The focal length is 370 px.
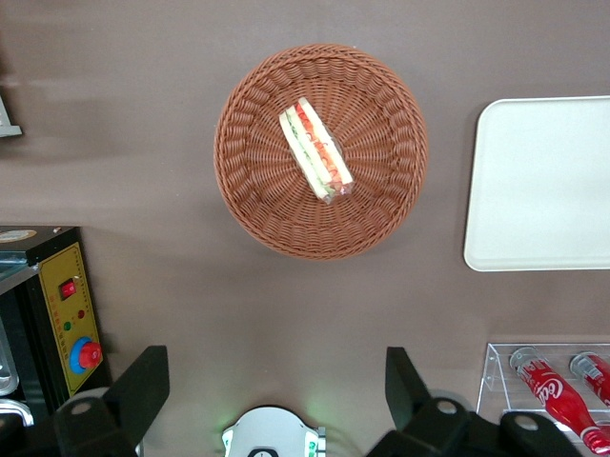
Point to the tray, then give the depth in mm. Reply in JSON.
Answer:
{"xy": [543, 181], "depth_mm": 561}

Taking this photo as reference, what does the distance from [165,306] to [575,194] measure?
69.5 cm

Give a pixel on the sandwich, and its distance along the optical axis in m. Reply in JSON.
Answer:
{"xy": [316, 150], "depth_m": 0.462}

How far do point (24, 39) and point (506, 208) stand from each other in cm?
75.0

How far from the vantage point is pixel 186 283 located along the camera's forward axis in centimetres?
63.5

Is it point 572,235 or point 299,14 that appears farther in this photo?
point 572,235

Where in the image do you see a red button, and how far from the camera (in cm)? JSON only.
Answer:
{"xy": [68, 288], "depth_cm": 57.7}

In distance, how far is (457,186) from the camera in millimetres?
569

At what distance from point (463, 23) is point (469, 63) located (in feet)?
0.170

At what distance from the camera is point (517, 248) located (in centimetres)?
59.7

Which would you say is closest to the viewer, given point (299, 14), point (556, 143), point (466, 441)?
point (466, 441)

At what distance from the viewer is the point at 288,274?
62.4cm

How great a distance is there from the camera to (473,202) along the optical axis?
0.574 metres

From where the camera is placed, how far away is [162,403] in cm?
14.0

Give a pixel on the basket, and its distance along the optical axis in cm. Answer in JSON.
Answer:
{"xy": [256, 171], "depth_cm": 55.8}

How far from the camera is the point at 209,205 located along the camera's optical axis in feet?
1.934

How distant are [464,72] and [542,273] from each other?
13.86 inches

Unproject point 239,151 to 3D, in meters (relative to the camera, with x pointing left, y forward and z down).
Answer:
(0.099, 0.539, -0.119)

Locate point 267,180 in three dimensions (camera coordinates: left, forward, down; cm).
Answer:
(6.1, 56.0, -8.0)

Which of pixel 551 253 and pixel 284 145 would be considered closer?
pixel 284 145

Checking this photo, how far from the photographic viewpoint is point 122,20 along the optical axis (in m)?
0.509
